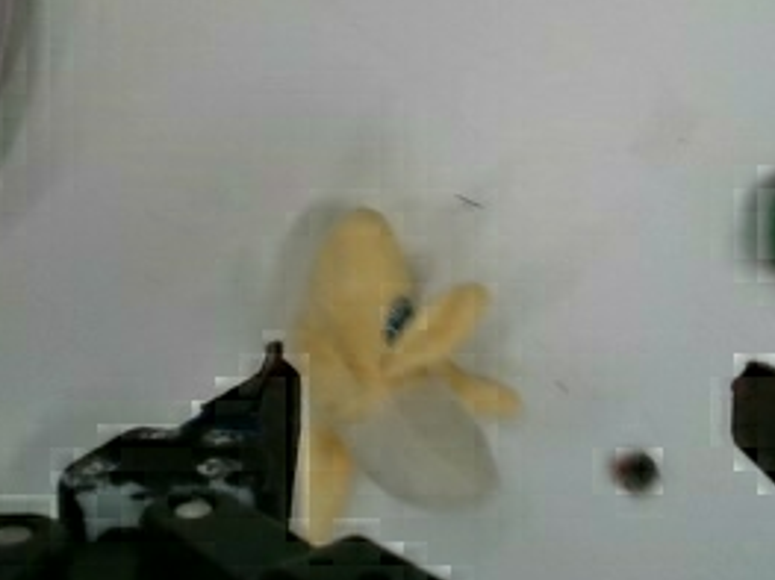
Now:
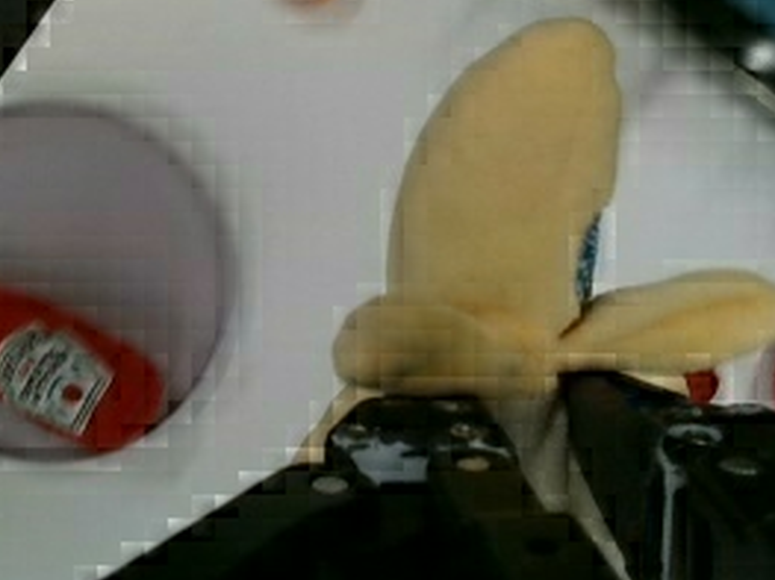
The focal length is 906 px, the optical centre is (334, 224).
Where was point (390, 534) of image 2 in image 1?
on the gripper
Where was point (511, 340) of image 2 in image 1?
moved
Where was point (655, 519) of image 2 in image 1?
on the gripper
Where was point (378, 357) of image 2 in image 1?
moved
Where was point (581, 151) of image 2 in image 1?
moved
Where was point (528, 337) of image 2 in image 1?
moved
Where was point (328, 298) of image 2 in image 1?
out of view
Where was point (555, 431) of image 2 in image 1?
moved
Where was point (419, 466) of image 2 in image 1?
on the gripper
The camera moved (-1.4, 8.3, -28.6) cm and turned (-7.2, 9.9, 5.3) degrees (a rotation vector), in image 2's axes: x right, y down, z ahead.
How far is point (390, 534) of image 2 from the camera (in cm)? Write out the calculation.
Match in image 1: it moves with the camera, so can't triangulate
Depth ≈ 10.7 cm
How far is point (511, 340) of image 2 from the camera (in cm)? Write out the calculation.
Match in image 1: it moved, so can't triangulate
Depth ≈ 15.8 cm
